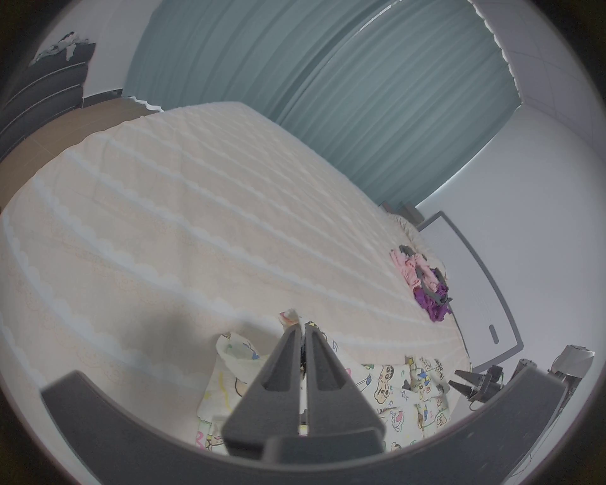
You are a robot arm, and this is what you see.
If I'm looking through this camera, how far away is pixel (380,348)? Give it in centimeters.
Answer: 26.9
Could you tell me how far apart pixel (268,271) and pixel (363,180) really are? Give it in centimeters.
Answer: 160.2
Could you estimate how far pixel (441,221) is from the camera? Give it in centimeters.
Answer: 141.9
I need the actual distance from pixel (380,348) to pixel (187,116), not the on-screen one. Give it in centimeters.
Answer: 75.9
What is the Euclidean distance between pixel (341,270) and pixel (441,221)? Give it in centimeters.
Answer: 178.5
